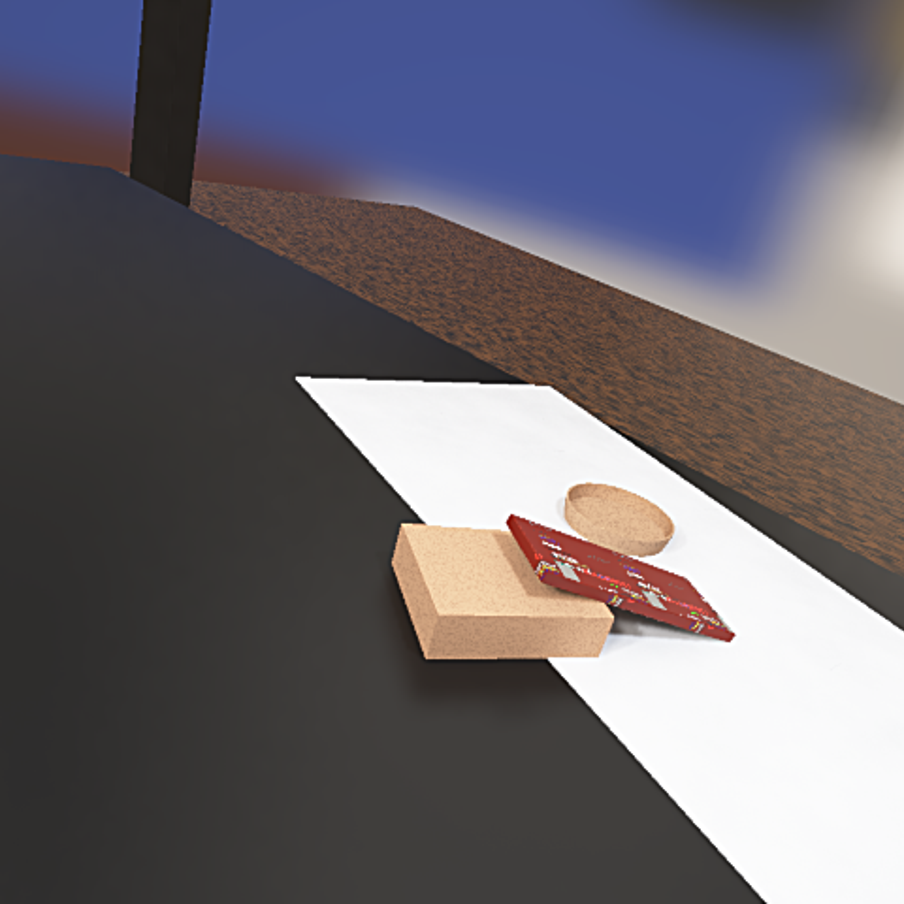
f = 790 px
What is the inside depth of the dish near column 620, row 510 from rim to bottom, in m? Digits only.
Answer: 0.009
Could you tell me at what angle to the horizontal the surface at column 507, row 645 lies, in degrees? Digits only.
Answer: 90
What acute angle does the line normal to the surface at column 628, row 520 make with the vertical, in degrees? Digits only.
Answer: 0
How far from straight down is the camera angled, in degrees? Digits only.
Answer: 67
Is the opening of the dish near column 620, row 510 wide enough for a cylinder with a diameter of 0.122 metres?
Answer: nope
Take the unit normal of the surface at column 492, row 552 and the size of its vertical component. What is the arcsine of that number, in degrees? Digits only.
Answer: 90
